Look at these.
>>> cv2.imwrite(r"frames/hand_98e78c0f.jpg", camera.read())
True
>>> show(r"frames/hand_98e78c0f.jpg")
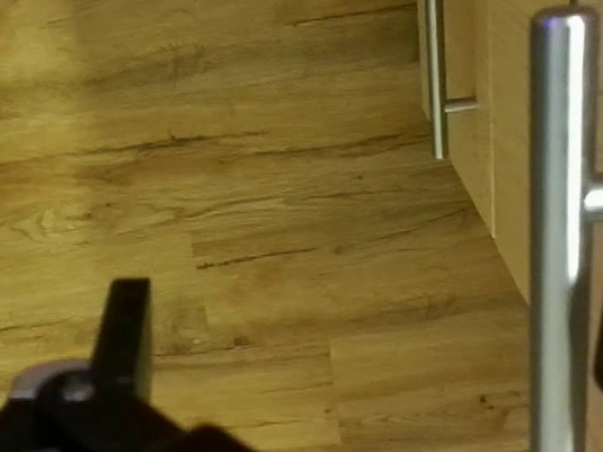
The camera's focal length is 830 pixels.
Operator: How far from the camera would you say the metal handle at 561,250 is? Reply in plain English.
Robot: The depth of the metal handle at 561,250 is 0.165 meters.
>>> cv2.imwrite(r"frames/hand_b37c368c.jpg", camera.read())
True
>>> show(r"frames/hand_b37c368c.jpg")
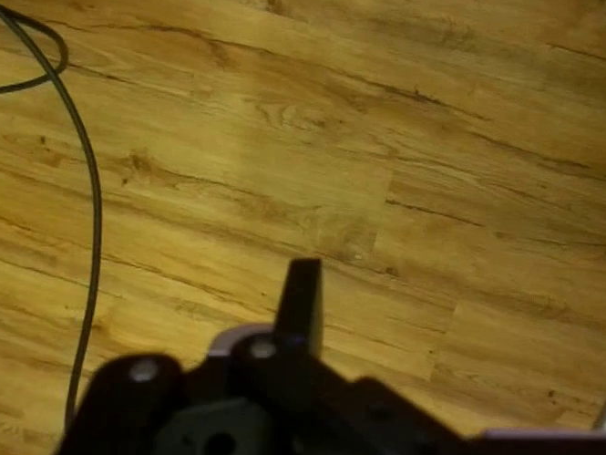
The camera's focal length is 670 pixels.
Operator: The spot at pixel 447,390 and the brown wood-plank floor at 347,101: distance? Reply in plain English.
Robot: Going straight from the spot at pixel 447,390 to the brown wood-plank floor at 347,101 covers 0.514 meters.
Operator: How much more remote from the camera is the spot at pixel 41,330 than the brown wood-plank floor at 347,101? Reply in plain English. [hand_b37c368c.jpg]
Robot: Relative to the brown wood-plank floor at 347,101, the spot at pixel 41,330 is further back by 0.382 meters.
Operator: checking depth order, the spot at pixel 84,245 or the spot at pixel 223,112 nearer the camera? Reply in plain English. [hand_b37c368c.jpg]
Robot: From the camera's viewpoint, the closer of the spot at pixel 84,245 and the spot at pixel 223,112 is the spot at pixel 223,112.
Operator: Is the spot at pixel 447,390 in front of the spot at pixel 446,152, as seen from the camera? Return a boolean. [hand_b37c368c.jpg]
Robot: false
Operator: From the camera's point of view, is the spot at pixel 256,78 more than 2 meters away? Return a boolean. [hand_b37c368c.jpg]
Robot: false
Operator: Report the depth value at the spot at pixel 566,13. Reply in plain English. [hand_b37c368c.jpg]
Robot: The distance from the camera to the spot at pixel 566,13 is 0.791 meters.
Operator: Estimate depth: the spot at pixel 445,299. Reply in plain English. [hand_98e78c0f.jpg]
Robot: The distance between the lens and the spot at pixel 445,299 is 1.043 meters.
